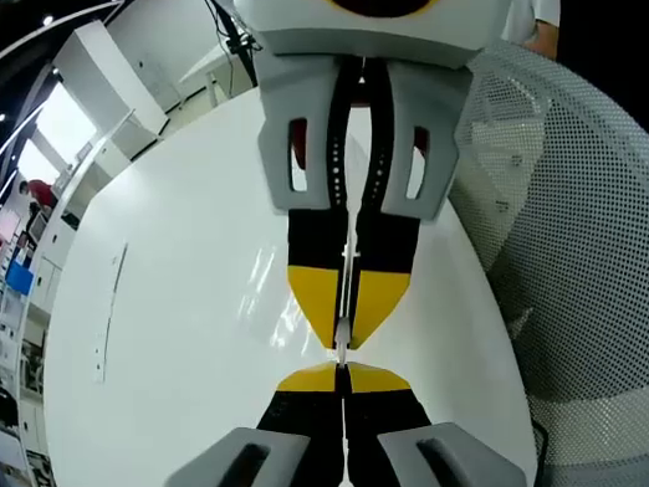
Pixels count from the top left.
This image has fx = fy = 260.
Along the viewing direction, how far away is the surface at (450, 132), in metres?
0.092

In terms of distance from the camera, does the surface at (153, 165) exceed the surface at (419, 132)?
Yes

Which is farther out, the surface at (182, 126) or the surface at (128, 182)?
surface at (182, 126)

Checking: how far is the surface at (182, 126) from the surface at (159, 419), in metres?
3.769

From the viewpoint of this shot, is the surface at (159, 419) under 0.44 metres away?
Yes

